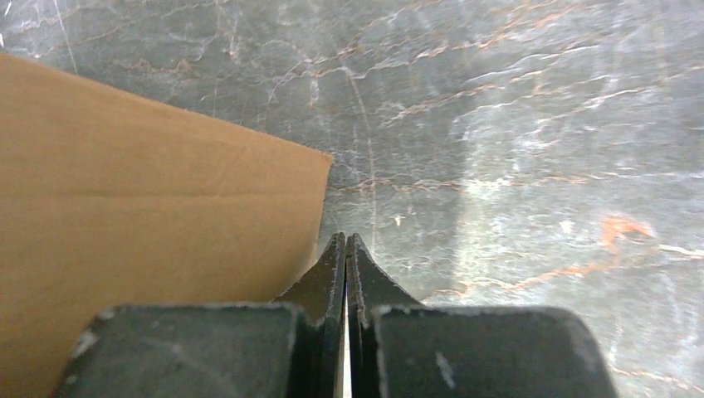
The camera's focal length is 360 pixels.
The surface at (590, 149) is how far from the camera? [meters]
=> 0.149 meters
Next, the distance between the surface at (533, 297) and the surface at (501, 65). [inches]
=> 4.1 inches
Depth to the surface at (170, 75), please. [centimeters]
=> 18.3 centimeters
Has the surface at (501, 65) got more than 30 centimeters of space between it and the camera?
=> Nope
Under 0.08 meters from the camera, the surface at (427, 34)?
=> Nope
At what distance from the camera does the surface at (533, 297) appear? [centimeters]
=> 16.0 centimeters
